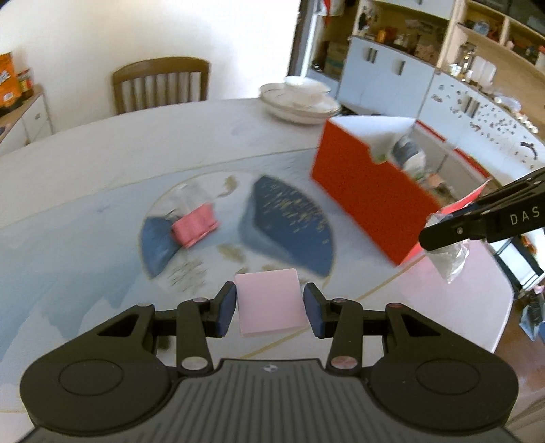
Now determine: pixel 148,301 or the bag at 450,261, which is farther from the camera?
pixel 148,301
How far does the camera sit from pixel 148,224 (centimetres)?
30.1
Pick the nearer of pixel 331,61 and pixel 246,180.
pixel 246,180
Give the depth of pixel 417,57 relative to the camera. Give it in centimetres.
158.9
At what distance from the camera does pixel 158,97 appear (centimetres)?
101.7
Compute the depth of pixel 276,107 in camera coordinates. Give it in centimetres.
51.6
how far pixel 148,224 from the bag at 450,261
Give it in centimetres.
32.8
